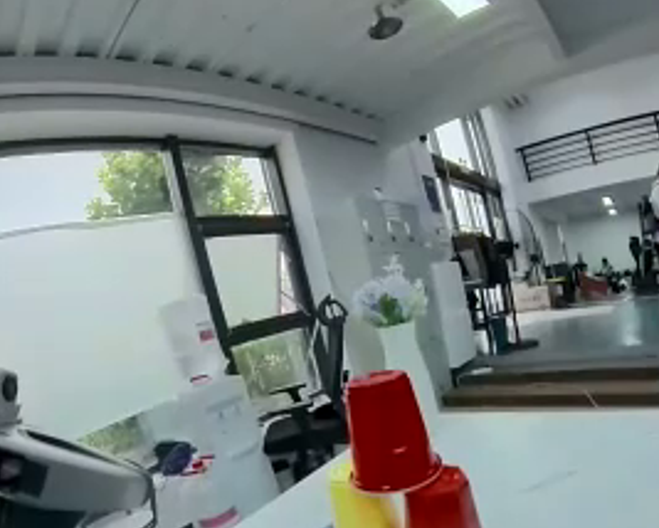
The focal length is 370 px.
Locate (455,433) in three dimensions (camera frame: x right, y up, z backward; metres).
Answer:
(0.254, -0.322, -0.660)

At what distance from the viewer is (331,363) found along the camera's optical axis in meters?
1.940

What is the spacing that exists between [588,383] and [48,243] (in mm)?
3852

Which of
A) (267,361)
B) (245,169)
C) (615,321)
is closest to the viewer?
(267,361)

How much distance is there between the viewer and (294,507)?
1.668ft

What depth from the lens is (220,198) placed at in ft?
9.934

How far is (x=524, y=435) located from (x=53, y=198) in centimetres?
272.6

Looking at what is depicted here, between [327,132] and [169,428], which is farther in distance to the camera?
[327,132]

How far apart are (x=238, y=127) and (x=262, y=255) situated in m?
1.009

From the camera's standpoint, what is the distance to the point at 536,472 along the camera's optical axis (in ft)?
1.410

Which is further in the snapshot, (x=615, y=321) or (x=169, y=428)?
(x=615, y=321)

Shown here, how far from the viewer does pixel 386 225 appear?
119.85 inches

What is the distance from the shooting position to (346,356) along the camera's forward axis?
299.2 centimetres

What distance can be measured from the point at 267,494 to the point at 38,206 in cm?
224.8

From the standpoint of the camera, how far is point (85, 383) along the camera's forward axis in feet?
6.482

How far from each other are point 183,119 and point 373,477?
112.27 inches

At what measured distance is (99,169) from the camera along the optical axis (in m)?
2.445

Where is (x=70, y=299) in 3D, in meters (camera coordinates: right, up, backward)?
(-1.565, -0.112, -2.079)

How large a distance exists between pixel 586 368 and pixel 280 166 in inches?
119.83

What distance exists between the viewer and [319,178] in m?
3.360

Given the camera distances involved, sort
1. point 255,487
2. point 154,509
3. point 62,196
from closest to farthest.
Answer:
point 154,509, point 255,487, point 62,196

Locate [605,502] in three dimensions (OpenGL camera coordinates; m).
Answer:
(0.336, -0.254, -0.312)

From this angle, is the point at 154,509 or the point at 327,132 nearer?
the point at 154,509
